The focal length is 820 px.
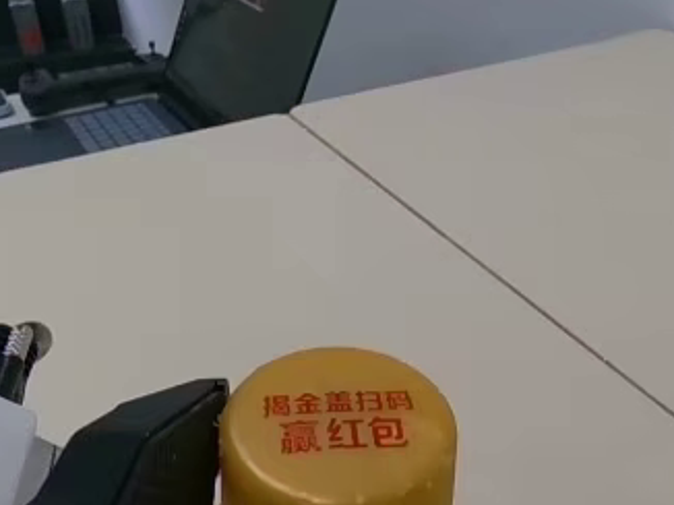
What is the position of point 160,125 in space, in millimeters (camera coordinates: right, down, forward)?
(-198, -142, 952)

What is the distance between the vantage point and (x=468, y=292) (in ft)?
1.322

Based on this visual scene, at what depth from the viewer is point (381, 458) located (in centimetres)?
8.7

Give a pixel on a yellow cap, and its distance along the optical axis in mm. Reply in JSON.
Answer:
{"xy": [338, 429], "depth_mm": 91}

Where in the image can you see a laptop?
(253, 25)

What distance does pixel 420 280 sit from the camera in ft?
1.361

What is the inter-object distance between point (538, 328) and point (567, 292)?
0.036 meters

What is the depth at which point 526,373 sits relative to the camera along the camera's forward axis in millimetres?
346

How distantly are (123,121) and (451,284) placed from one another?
64.9cm

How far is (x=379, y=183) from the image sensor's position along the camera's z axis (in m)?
0.518

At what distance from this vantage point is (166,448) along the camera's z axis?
0.257ft

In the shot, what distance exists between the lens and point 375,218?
18.73 inches

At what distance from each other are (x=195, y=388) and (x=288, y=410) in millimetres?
11

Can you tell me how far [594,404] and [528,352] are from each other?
0.042m

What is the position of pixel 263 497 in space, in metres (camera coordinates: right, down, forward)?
(-0.008, 0.027, 0.085)

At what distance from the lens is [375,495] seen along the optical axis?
0.273 ft
